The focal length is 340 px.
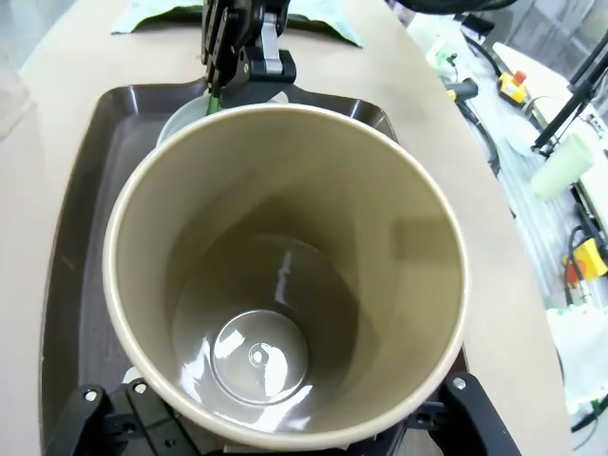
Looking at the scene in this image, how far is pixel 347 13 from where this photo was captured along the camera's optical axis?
526 mm

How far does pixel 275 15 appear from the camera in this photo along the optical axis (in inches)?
6.24

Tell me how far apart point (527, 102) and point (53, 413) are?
1179 millimetres

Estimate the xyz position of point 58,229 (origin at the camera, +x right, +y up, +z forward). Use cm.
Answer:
(-16.4, 0.4, 19.8)

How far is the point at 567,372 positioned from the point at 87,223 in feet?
1.966

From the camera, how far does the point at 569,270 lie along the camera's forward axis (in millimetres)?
495

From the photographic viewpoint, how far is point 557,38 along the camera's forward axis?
2403 millimetres

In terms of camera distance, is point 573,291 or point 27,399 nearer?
point 27,399

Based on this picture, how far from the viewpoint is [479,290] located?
0.292 m

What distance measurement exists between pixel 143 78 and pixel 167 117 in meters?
0.081

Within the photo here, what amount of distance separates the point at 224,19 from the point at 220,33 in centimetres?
1.1

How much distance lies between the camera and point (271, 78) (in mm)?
165

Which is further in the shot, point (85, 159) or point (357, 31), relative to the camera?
point (357, 31)

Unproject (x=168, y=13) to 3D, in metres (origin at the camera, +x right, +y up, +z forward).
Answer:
(-0.178, 0.307, 0.386)

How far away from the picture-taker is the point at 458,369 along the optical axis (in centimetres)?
22.0

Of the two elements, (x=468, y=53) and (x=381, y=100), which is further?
(x=468, y=53)

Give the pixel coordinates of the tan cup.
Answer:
(286, 275)

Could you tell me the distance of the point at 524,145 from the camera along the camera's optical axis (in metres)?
0.658
